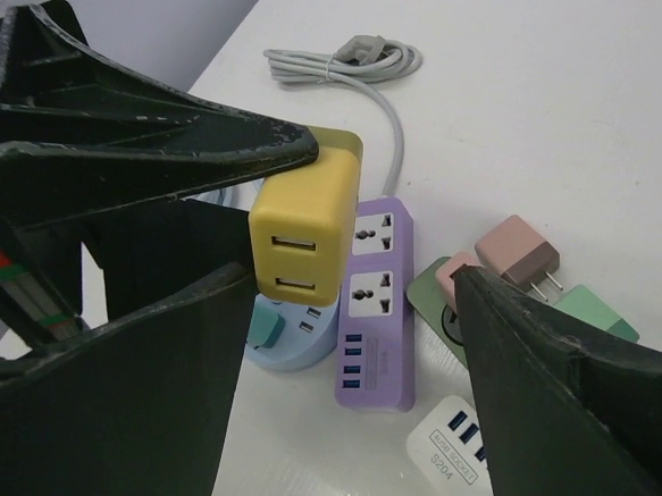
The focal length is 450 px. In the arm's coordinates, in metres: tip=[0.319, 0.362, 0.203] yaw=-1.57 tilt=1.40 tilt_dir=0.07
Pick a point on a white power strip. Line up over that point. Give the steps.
White power strip: pixel (445, 447)
Spot straight below the gripper: (352, 275)
Gap right in the picture ~ -0.006 m, ignoring height (the point only appears right of the landing spot because of the viewpoint)
Gap up in the picture ~ -0.044 m
Picture right, in the arm's axes = (cos(yaw), sin(yaw)) = (cos(-1.57), sin(-1.57)) = (0.001, -1.000)
Picture up, in the arm's axes = (-sin(yaw), cos(yaw)) = (1.000, 0.001)
Move = gap right * picture right + gap up * picture up = -0.006 * (0.001, -1.000) + (-0.044) * (1.000, 0.001) = (-0.044, 0.006) m
Target = tip + move = (0.319, 0.362) + (-0.044, 0.006) = (0.275, 0.368) m
Distance to move = sqrt((-0.044)**2 + 0.006**2) = 0.044 m
Lined up to begin with (within 0.02 m)? 0.044 >= 0.02, so no
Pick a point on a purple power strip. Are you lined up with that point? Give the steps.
Purple power strip: pixel (375, 379)
Spot straight below the gripper: (352, 275)
Gap right in the picture ~ -0.050 m, ignoring height (the point only appears right of the landing spot because of the viewpoint)
Gap up in the picture ~ -0.003 m
Picture right, in the arm's axes = (cos(yaw), sin(yaw)) = (cos(-1.57), sin(-1.57)) = (0.001, -1.000)
Picture up, in the arm's axes = (-sin(yaw), cos(yaw)) = (1.000, 0.001)
Move = gap right * picture right + gap up * picture up = -0.050 * (0.001, -1.000) + (-0.003) * (1.000, 0.001) = (-0.003, 0.050) m
Target = tip + move = (0.319, 0.362) + (-0.003, 0.050) = (0.316, 0.412) m
Distance to move = sqrt((-0.003)**2 + 0.050**2) = 0.050 m
Lined up (within 0.02 m)? 0.050 >= 0.02, so no
